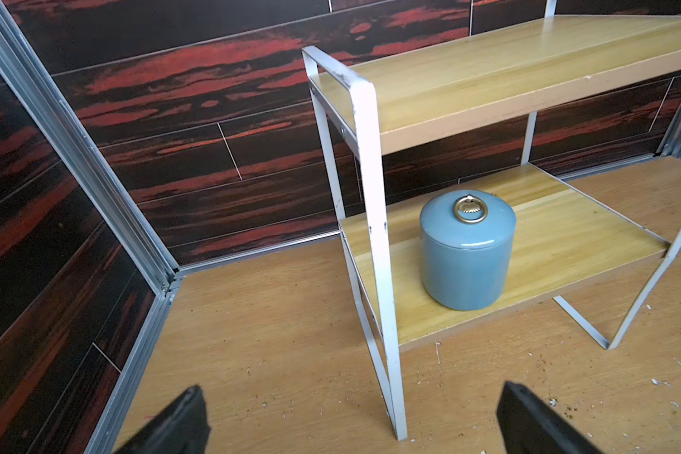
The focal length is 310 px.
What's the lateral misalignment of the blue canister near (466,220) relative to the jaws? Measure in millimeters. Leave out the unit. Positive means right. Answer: +88
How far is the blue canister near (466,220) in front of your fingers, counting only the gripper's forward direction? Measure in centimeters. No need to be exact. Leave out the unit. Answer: 14
